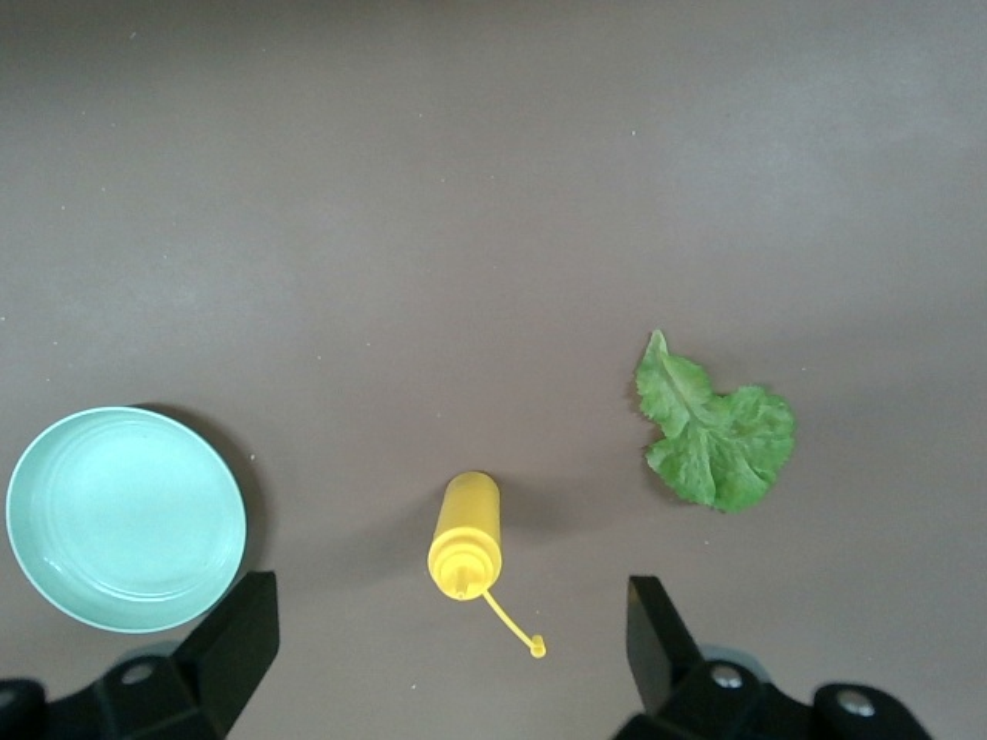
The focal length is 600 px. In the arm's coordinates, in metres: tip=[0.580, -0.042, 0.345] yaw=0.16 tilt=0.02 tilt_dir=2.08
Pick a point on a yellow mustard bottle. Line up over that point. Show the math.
Yellow mustard bottle: pixel (466, 532)
Going straight down, the gripper lands at: (483, 401)
Offset right in the picture ≈ -0.009 m
Offset up in the picture ≈ -0.065 m
Picture right, in the arm's axes = (cos(yaw), sin(yaw)) = (cos(0.16), sin(0.16)) = (0.987, 0.159)
Picture up, in the arm's axes = (-sin(yaw), cos(yaw)) = (-0.159, 0.987)
Move = offset right * picture right + offset up * picture up = -0.009 * (0.987, 0.159) + (-0.065) * (-0.159, 0.987) = (0.001, -0.066) m
New position = tip + move = (0.580, -0.042) + (0.001, -0.066) = (0.581, -0.108) m
Distance to move = sqrt(0.001^2 + (-0.066)^2) = 0.066 m
Lined up before the move (within 0.02 m)? 0.066 >= 0.02, so no
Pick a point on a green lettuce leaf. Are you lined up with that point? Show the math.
Green lettuce leaf: pixel (713, 437)
Going straight down, the gripper lands at: (483, 401)
Offset right in the picture ≈ 0.195 m
Offset up in the picture ≈ -0.033 m
Picture right, in the arm's axes = (cos(yaw), sin(yaw)) = (cos(0.16), sin(0.16)) = (0.987, 0.159)
Picture up, in the arm's axes = (-sin(yaw), cos(yaw)) = (-0.159, 0.987)
Move = offset right * picture right + offset up * picture up = 0.195 * (0.987, 0.159) + (-0.033) * (-0.159, 0.987) = (0.198, -0.002) m
New position = tip + move = (0.580, -0.042) + (0.198, -0.002) = (0.778, -0.044) m
Distance to move = sqrt(0.198^2 + (-0.002)^2) = 0.198 m
Lined up (within 0.02 m)? 0.198 >= 0.02, so no
